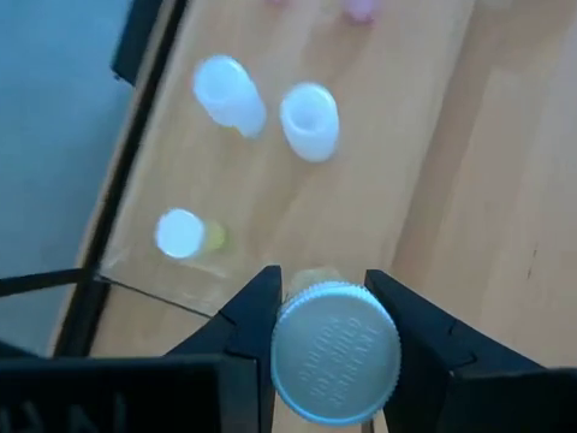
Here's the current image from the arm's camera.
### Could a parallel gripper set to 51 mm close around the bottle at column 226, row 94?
yes

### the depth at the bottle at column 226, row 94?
217 mm

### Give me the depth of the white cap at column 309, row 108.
214 mm

